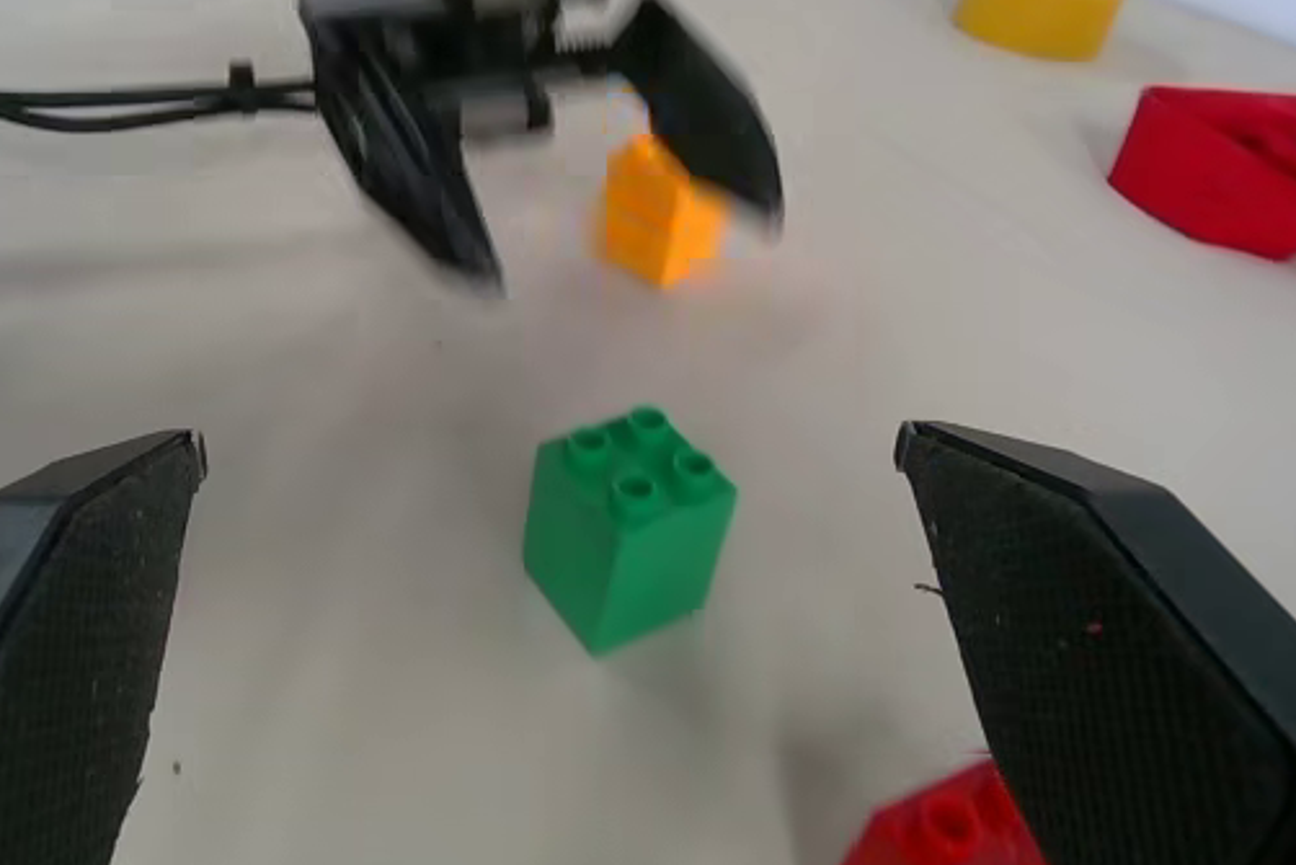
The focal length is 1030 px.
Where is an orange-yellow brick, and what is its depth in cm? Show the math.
Location: (659, 225)
Edges: (609, 178), (701, 265)
Size in pixels = sqrt((701 - 609)^2 + (265 - 178)^2) = 127 px
Actual size: about 4.3 cm
Distance from the camera = focal length * actual size / size in pixels = 1030 * 4.3 / 127 = 34.9 cm
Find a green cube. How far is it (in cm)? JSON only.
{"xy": [631, 504], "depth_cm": 20.1}
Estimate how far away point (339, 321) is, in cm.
30.7
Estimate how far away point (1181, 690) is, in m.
0.064
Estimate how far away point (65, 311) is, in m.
0.301
